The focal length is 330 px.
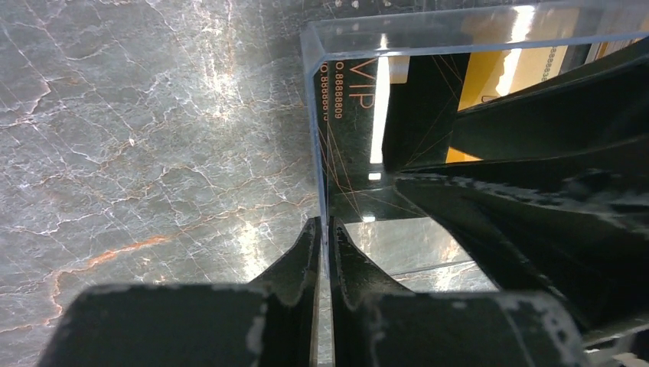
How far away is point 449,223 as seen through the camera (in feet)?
0.420

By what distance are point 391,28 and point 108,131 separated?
0.449 ft

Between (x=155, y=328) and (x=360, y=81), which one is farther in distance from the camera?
(x=360, y=81)

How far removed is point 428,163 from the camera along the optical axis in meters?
0.147

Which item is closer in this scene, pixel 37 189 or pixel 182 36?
pixel 182 36

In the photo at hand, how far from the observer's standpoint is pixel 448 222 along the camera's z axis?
0.128 meters

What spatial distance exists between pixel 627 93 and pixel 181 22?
157 mm

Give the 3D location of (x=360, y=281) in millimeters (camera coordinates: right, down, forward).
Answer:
(7, 23, 79)

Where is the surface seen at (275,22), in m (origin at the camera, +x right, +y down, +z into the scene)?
(-0.023, -0.068, 0.138)

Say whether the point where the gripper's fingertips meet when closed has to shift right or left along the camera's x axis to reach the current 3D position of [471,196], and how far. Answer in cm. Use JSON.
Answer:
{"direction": "right", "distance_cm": 4.8}

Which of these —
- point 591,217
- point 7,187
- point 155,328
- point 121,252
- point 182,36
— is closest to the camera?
point 155,328

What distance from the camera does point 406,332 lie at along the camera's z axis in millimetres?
30

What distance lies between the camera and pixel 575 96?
0.105 meters

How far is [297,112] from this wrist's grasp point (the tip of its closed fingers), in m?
0.057

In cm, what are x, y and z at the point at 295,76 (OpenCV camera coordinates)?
(-1.6, -5.0, 15.2)

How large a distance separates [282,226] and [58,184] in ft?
0.387

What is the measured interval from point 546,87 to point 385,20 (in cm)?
6.9

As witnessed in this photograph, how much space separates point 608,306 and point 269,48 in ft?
0.483

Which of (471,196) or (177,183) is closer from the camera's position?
(471,196)

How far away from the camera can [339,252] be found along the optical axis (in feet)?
0.333

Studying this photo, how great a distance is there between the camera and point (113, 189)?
0.570 ft

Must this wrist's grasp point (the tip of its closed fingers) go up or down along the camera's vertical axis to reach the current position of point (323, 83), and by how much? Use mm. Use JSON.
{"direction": "up", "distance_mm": 55}

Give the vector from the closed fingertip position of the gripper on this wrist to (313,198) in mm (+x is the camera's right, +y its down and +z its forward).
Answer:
(-8, -11, 45)

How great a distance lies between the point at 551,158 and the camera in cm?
8.6

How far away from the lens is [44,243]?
18.8cm

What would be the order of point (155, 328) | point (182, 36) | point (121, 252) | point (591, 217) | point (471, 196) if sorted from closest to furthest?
point (155, 328) < point (591, 217) < point (471, 196) < point (182, 36) < point (121, 252)

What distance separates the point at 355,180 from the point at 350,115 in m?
0.030
